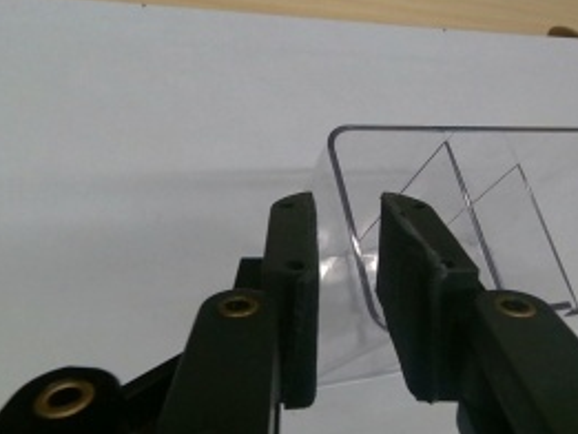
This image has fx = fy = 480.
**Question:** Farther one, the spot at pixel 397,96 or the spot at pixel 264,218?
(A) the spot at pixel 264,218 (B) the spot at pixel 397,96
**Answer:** B

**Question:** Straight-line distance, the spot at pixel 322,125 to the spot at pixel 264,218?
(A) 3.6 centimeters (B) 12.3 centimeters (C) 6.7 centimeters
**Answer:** C

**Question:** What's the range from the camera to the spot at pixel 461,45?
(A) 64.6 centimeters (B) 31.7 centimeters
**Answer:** B

